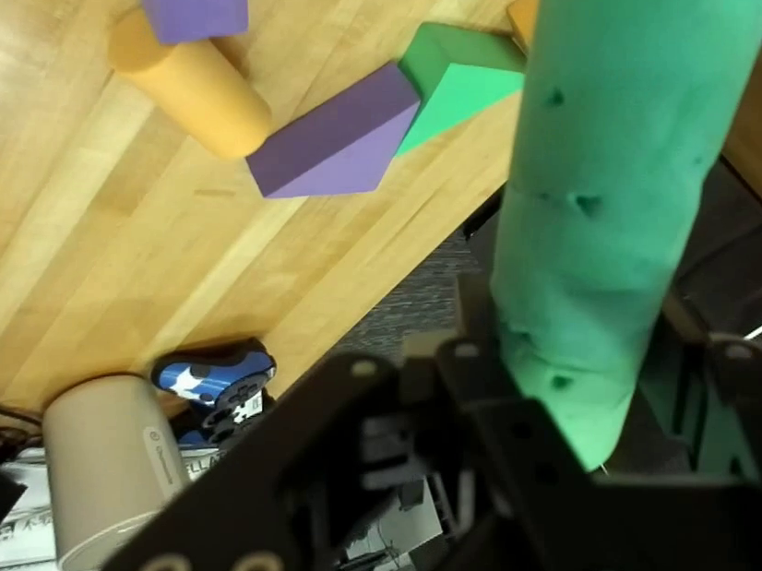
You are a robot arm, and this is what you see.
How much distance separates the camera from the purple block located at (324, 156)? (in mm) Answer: 376 mm
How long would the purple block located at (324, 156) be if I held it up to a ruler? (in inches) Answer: 4.0 in
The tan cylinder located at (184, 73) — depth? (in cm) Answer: 29.2 cm
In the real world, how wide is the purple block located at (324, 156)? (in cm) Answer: 5.9 cm
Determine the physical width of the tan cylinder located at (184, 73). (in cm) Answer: 3.6 cm
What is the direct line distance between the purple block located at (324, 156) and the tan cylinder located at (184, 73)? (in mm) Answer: 99 mm
